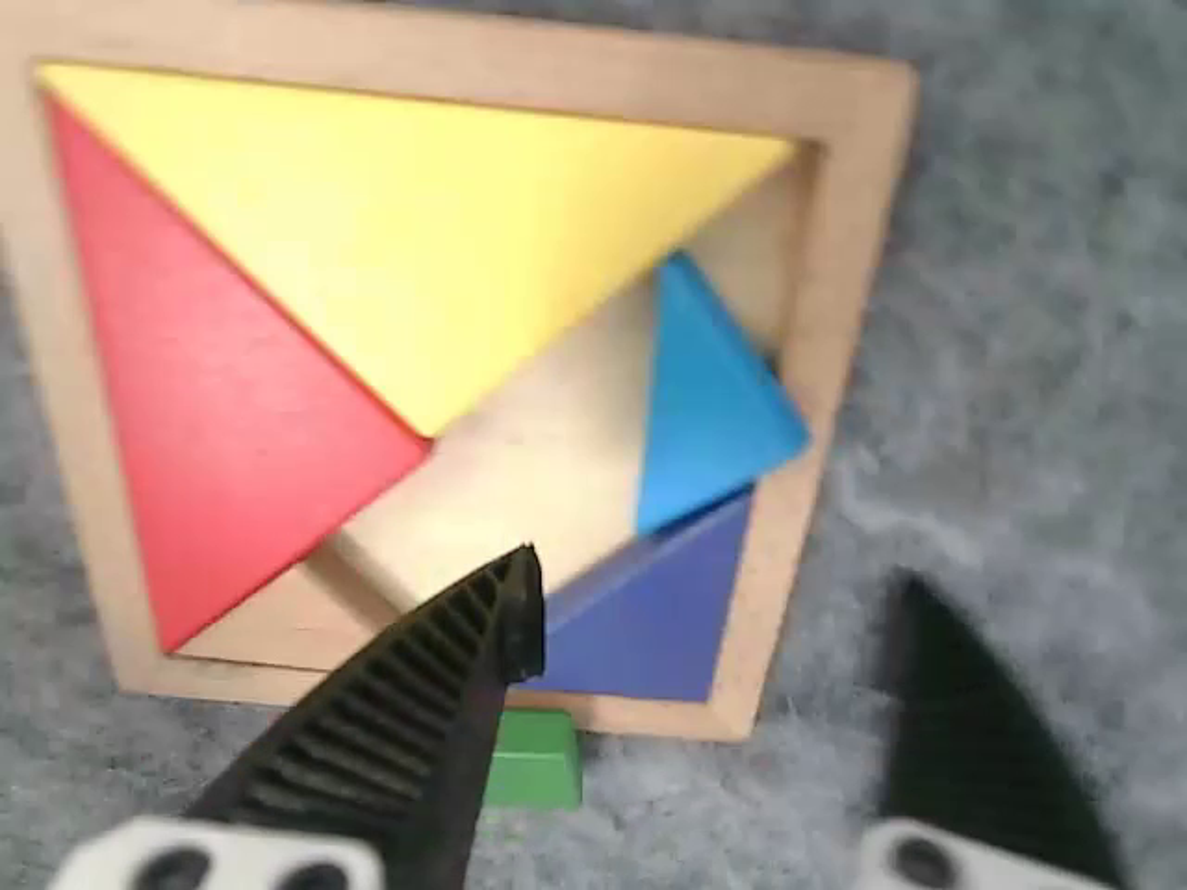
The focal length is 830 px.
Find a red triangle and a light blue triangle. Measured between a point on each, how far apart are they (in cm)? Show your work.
Red triangle: at (203, 408), depth ≈ 14.6 cm
Light blue triangle: at (705, 401), depth ≈ 14.2 cm
Difference in the image plane ≈ 8.7 cm
Depth difference = 14.6 - 14.2 = 0.4 cm
Distance = sqrt(difference in the image plane^2 + depth difference^2) = sqrt(8.7^2 + 0.4^2) = 8.7 cm
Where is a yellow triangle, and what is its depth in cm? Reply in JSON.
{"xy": [427, 241], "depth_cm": 13.3}
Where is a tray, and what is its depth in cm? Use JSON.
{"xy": [846, 279], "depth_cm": 13.1}
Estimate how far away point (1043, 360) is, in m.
0.136
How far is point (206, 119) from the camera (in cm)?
12.6
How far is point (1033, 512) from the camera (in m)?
0.149
